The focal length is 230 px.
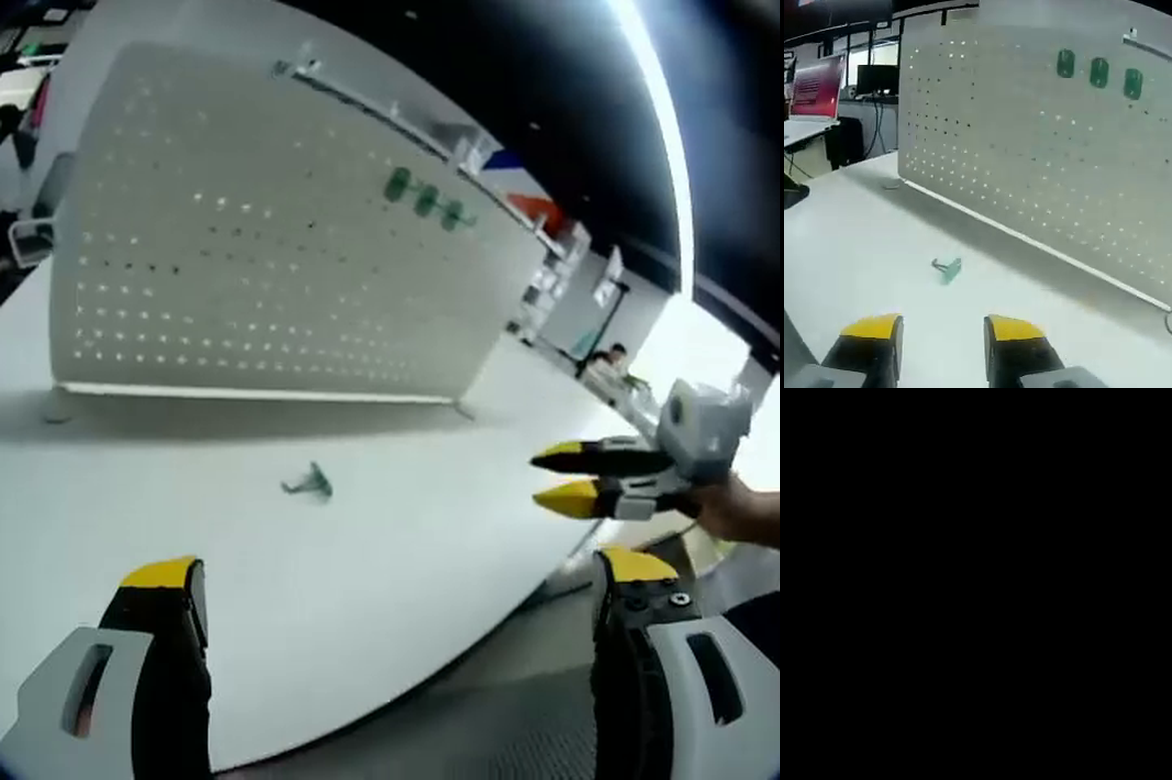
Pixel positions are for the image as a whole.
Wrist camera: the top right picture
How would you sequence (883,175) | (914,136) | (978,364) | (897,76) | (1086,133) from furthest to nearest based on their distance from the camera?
1. (897,76)
2. (883,175)
3. (914,136)
4. (1086,133)
5. (978,364)

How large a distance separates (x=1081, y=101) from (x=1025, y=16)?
9.104ft

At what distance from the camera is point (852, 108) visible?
2.303m

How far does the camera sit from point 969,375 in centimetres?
19.3

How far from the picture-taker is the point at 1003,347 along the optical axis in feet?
0.242

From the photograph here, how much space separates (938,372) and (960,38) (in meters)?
0.492

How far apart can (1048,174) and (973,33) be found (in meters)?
0.270

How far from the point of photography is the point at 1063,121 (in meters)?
0.322

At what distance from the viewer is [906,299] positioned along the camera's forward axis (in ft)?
0.880

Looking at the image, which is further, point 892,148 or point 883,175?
point 892,148

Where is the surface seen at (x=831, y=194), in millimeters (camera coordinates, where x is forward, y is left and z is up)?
(460, 333, 4)

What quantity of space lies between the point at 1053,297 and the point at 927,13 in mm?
4746

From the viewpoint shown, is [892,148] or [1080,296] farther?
[892,148]

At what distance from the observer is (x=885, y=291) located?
271 millimetres

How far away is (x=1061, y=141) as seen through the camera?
0.334m

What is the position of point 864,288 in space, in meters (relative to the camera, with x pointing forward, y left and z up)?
(0.266, 0.148, -0.127)

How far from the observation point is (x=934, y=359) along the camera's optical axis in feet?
0.663
